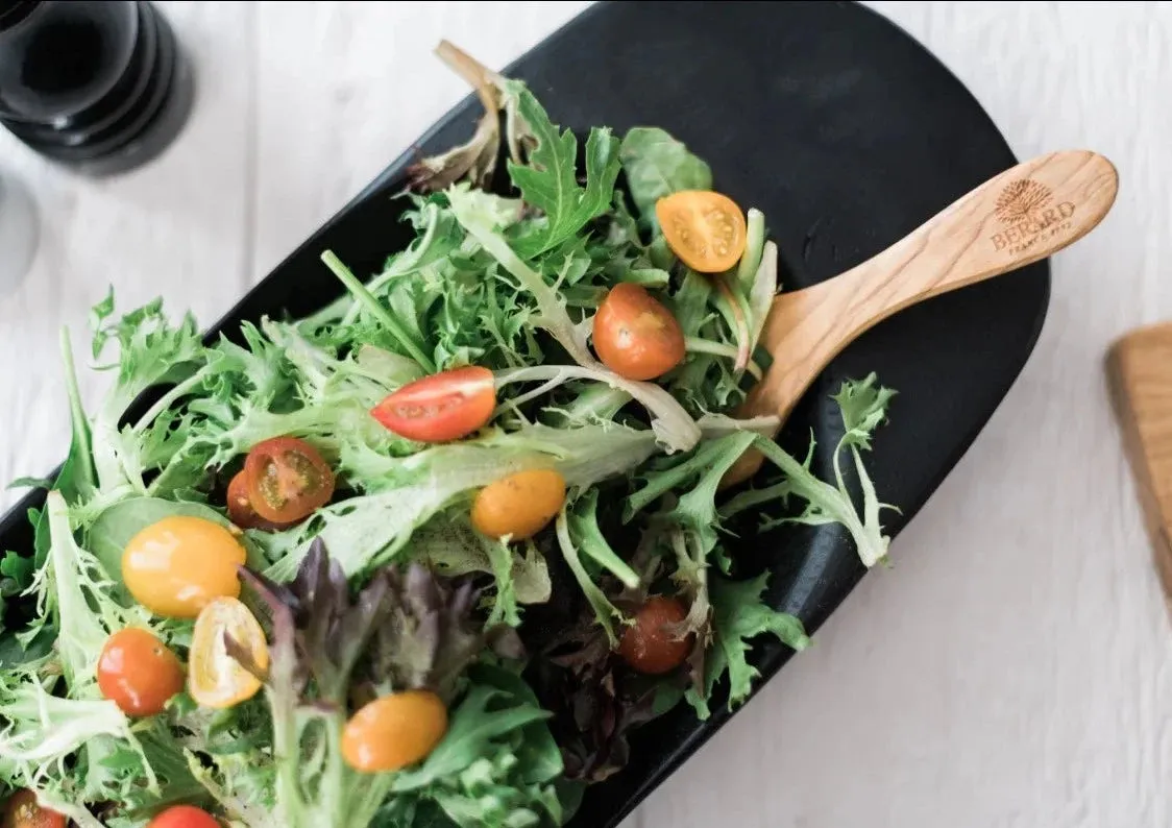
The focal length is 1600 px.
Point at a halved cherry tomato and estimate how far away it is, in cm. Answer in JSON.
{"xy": [440, 405], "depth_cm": 41.3}
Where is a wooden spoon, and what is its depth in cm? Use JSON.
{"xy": [929, 270], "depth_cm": 45.1}
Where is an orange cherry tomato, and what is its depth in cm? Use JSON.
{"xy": [181, 565], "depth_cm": 41.1}
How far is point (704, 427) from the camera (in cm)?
44.5
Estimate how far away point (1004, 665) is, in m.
0.512
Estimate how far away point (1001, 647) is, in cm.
51.3
